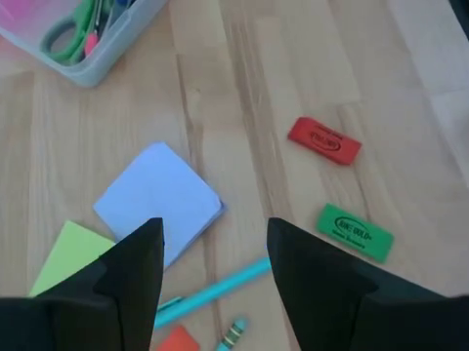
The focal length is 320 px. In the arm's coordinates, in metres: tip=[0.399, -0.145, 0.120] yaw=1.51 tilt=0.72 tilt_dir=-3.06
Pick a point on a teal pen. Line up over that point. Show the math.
Teal pen: pixel (215, 288)
Spot straight below the gripper: (224, 265)
Gap right in the picture ~ -0.007 m
Gap up in the picture ~ -0.014 m
Picture right, in the arm's axes = (cos(yaw), sin(yaw)) = (cos(1.51), sin(1.51)) = (0.061, 0.998)
Picture up, in the arm's axes = (-sin(yaw), cos(yaw)) = (-0.998, 0.061)
Move = gap right * picture right + gap up * picture up = -0.007 * (0.061, 0.998) + (-0.014) * (-0.998, 0.061) = (0.014, -0.008) m
Target = tip + move = (0.399, -0.145) + (0.014, -0.008) = (0.413, -0.153) m
Distance to move = sqrt(0.014**2 + (-0.008)**2) = 0.016 m
Already lined up (within 0.02 m)? 0.016 < 0.02, so yes
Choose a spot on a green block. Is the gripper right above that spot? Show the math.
Green block: pixel (354, 231)
Spot straight below the gripper: (224, 265)
Gap right in the picture ~ 0.087 m
Gap up in the picture ~ 0.020 m
Picture right, in the arm's axes = (cos(yaw), sin(yaw)) = (cos(1.51), sin(1.51)) = (0.061, 0.998)
Picture up, in the arm's axes = (-sin(yaw), cos(yaw)) = (-0.998, 0.061)
Move = gap right * picture right + gap up * picture up = 0.087 * (0.061, 0.998) + 0.020 * (-0.998, 0.061) = (-0.015, 0.088) m
Target = tip + move = (0.399, -0.145) + (-0.015, 0.088) = (0.384, -0.057) m
Distance to move = sqrt((-0.015)**2 + 0.088**2) = 0.089 m
Lined up (within 0.02 m)? 0.089 >= 0.02, so no
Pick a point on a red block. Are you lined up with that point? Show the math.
Red block: pixel (323, 139)
Spot straight below the gripper: (224, 265)
Gap right in the picture ~ 0.077 m
Gap up in the picture ~ 0.088 m
Picture right, in the arm's axes = (cos(yaw), sin(yaw)) = (cos(1.51), sin(1.51)) = (0.061, 0.998)
Picture up, in the arm's axes = (-sin(yaw), cos(yaw)) = (-0.998, 0.061)
Move = gap right * picture right + gap up * picture up = 0.077 * (0.061, 0.998) + 0.088 * (-0.998, 0.061) = (-0.083, 0.082) m
Target = tip + move = (0.399, -0.145) + (-0.083, 0.082) = (0.316, -0.063) m
Distance to move = sqrt((-0.083)**2 + 0.082**2) = 0.117 m
Lined up (within 0.02 m)? 0.117 >= 0.02, so no
